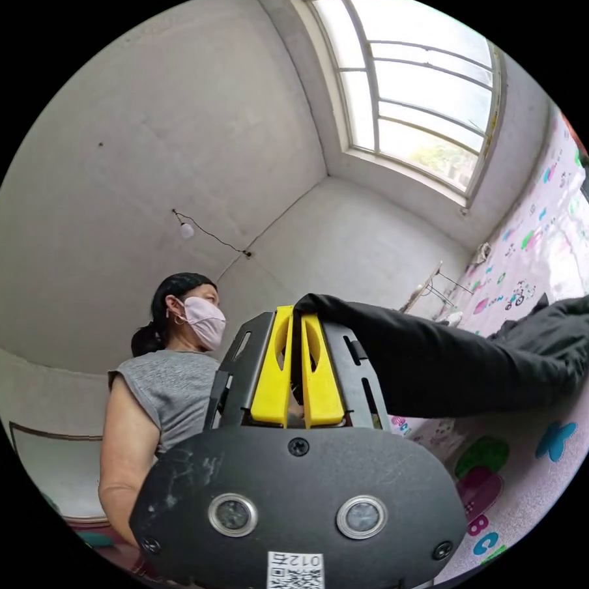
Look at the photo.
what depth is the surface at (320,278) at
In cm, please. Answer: 389.5
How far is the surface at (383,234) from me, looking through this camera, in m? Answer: 3.735
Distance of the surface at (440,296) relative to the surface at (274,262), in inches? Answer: 148.2
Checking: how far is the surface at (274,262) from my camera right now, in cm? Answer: 434.9
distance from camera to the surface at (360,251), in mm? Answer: 3788
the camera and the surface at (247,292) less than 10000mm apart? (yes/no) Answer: Yes.
